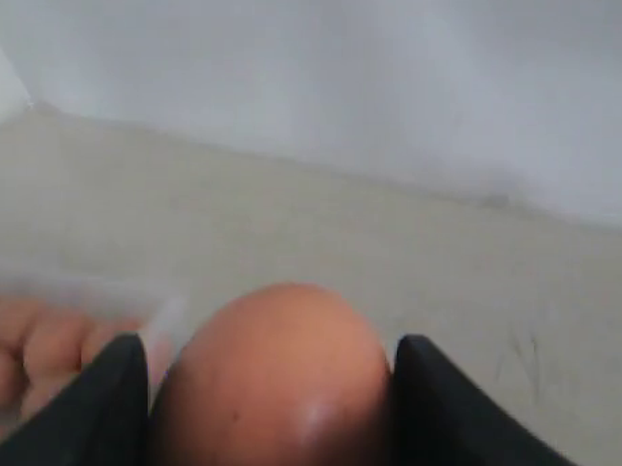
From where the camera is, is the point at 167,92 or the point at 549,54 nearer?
the point at 549,54

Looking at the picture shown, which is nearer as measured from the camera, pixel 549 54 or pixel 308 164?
pixel 549 54

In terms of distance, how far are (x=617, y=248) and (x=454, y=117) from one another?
11.9 cm

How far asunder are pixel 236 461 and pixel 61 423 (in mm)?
27

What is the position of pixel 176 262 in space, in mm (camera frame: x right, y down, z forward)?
(-105, 23, 518)

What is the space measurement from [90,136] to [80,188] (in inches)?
5.99

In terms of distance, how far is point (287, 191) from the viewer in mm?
556

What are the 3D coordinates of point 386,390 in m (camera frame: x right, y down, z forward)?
(0.012, 0.026, 0.113)

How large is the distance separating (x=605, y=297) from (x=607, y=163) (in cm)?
7.3

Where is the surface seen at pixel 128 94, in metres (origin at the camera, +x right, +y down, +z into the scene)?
(-0.198, -0.150, 0.708)

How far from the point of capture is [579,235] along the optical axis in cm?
40.2

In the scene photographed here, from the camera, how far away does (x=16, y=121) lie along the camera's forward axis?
0.99 m

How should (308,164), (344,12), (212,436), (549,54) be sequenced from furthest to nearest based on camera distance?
(308,164) → (344,12) → (549,54) → (212,436)

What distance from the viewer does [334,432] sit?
0.10m

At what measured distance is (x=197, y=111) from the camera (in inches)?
24.92

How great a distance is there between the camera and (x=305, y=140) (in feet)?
1.79

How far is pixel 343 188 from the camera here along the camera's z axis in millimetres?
531

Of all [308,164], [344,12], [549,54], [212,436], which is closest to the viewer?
[212,436]

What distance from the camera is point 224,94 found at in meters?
0.58

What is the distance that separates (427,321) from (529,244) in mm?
83

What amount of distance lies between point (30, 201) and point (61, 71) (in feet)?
0.59

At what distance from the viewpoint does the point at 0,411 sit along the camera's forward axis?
1.392 feet

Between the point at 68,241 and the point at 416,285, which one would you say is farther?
the point at 68,241
